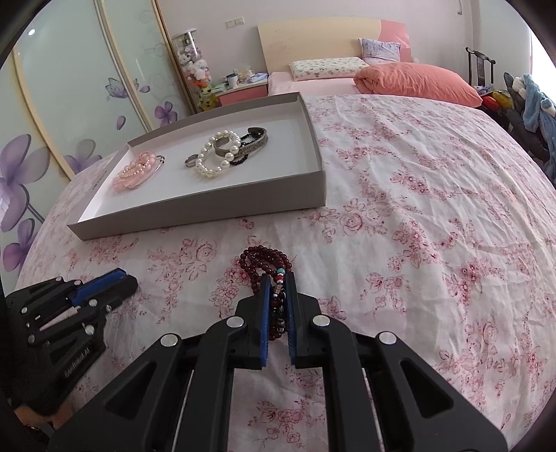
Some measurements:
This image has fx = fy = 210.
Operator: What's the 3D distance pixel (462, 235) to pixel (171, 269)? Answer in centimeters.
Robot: ~23.5 cm.
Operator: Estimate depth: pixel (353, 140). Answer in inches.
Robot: ~8.8 in.
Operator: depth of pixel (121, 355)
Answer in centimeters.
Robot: ~11.1 cm.
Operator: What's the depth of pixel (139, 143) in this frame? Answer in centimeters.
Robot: ~31.9 cm.
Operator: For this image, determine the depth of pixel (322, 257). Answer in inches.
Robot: ~5.5 in.
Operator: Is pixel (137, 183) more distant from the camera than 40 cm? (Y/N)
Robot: N.
